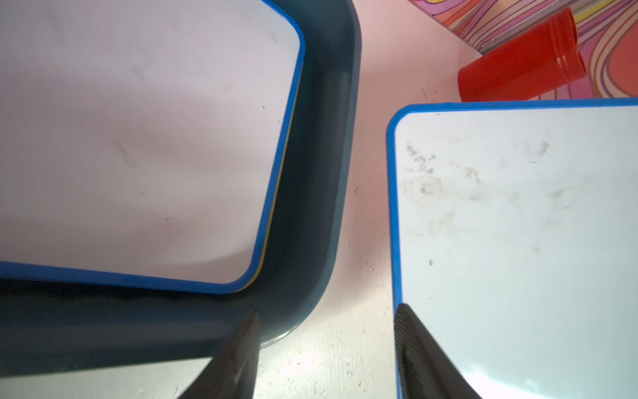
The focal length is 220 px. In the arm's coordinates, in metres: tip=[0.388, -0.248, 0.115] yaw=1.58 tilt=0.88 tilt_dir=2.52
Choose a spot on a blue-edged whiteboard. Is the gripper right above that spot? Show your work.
Blue-edged whiteboard: pixel (515, 179)
Where the gripper would land: (284, 306)
Offset right in the picture: about 0.143 m
Offset up in the picture: about 0.073 m
Picture right, in the arm's axes = (cos(yaw), sin(yaw)) = (cos(1.58), sin(1.58)) = (-0.009, 1.000)
Picture up, in the arm's axes = (-sin(yaw), cos(yaw)) = (-1.000, -0.009)
Move = offset right * picture right + offset up * picture up = 0.143 * (-0.009, 1.000) + 0.073 * (-1.000, -0.009) = (-0.074, 0.142) m
Target = tip + move = (0.388, -0.248) + (-0.074, 0.142) = (0.314, -0.106) m
Distance to move = sqrt((-0.074)^2 + 0.142^2) = 0.160 m
Lined up (within 0.02 m)? 0.160 >= 0.02, so no
